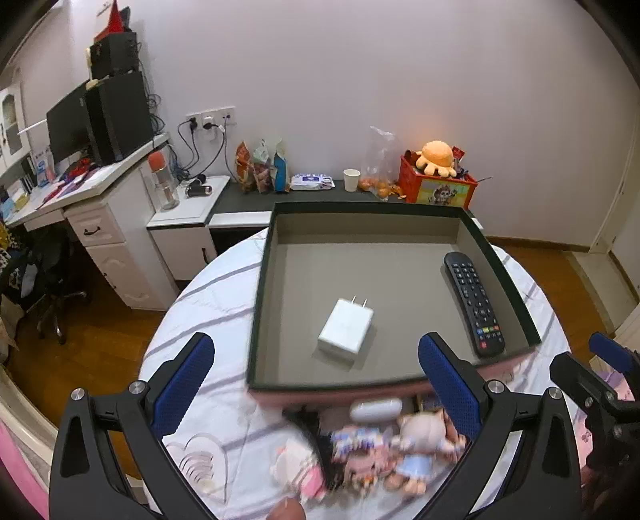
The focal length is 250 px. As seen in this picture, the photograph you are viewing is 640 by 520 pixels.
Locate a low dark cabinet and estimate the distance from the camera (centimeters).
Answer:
(240,196), 104.5 centimeters

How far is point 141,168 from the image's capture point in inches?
31.13

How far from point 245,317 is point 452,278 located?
0.255 meters

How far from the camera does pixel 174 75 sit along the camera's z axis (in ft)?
2.424

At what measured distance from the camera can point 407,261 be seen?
12.43 inches

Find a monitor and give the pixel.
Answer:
(68, 132)

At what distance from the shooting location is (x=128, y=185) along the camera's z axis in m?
0.725

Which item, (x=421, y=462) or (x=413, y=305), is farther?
(x=413, y=305)

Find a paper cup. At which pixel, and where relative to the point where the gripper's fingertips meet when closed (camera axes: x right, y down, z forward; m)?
(351, 180), offset (0.165, -0.401, 0.910)

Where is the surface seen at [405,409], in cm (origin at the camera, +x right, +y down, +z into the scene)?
(8.3, 13.4, 18.6)

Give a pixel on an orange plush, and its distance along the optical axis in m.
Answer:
(437, 156), 0.872 m

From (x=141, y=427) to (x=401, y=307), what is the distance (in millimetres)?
265

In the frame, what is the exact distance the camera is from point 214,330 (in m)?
0.244

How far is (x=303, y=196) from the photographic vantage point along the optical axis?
1.036 meters

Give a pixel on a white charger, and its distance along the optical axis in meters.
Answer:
(346, 331), 0.221 meters

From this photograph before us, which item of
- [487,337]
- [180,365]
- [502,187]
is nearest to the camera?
[180,365]

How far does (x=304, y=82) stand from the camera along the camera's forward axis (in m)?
0.830

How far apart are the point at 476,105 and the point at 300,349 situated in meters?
1.301

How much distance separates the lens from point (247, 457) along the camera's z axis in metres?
0.155

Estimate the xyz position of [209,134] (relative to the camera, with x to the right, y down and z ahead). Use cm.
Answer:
(-48.8, -60.2, 96.7)

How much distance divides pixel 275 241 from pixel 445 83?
1.106 m

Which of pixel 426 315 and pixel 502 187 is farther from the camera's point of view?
pixel 502 187

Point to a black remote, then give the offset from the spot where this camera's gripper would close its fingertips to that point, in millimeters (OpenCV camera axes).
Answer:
(474, 304), offset (190, 14, 115)
